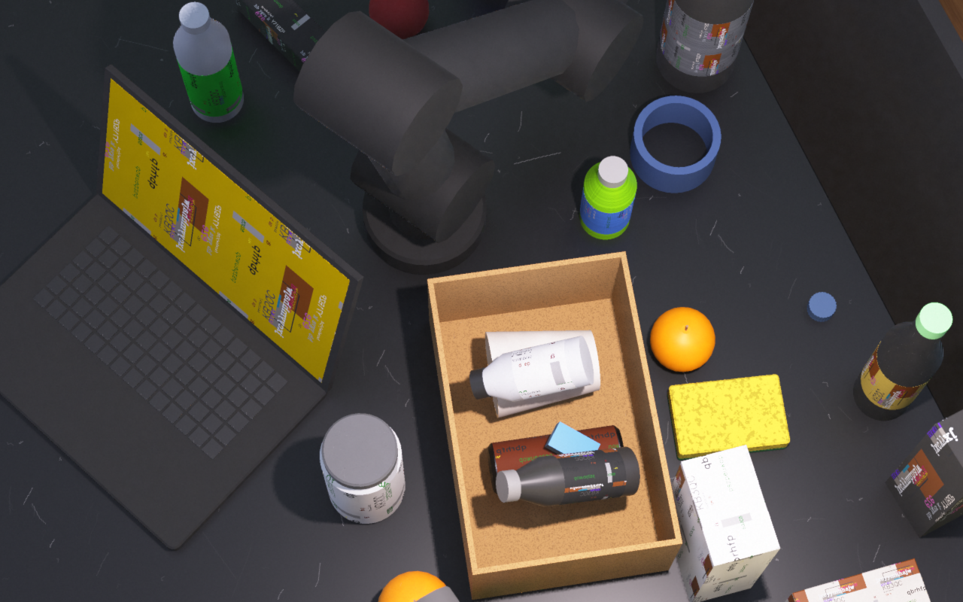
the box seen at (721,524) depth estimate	166 cm.
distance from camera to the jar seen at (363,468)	171 cm.
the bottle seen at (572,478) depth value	173 cm.
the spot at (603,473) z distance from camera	174 cm.
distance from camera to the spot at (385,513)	182 cm.
